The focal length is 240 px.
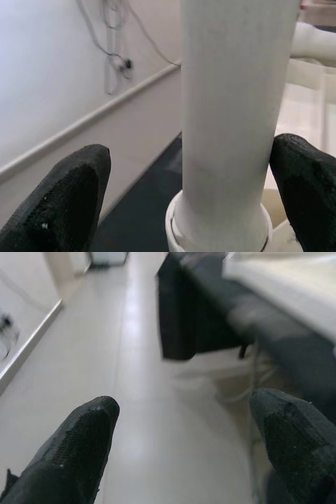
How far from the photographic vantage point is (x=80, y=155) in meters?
0.083

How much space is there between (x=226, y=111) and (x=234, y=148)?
0.046ft

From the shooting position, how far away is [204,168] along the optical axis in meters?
0.089

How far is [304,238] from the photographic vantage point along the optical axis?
0.075m

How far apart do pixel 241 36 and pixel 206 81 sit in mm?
17

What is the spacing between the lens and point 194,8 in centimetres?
6.8

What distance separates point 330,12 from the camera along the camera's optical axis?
90.4cm

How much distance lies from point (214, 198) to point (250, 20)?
0.207ft

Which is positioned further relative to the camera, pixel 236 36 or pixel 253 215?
pixel 253 215

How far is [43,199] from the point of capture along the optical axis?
0.064m

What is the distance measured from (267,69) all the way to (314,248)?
0.177ft

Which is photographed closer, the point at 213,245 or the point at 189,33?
the point at 189,33

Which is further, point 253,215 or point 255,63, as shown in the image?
point 253,215

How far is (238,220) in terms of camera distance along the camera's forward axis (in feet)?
0.318

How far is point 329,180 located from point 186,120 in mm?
46

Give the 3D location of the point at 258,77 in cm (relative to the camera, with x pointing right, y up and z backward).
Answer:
(2.7, 1.4, -7.1)

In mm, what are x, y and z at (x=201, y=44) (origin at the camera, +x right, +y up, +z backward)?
(10, 24, -71)

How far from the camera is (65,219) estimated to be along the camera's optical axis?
65 millimetres

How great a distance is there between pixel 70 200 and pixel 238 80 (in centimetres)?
5.9

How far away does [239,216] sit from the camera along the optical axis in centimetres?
9.6

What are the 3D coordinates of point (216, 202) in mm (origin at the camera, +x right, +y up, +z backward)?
(19, -29, -93)
